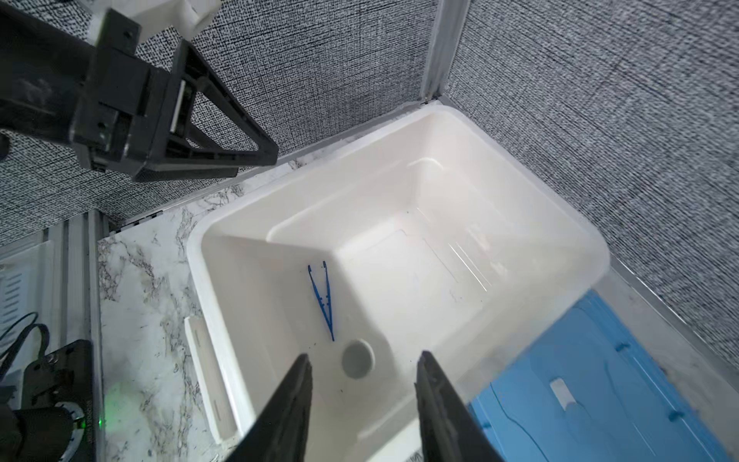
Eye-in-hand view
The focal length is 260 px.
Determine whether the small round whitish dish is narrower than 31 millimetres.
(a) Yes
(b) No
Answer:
(b)
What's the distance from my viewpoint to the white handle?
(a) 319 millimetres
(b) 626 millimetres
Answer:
(a)
